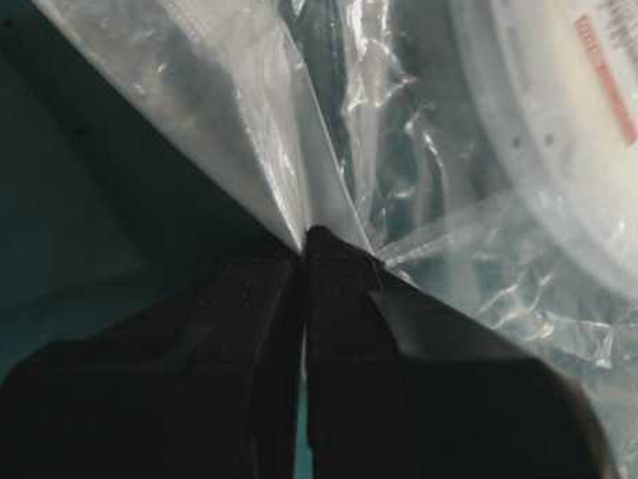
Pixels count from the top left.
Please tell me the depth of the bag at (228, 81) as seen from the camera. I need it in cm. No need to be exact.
16cm
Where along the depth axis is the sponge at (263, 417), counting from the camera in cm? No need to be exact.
not found
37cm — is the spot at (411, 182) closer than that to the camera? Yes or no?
yes
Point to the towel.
towel not visible
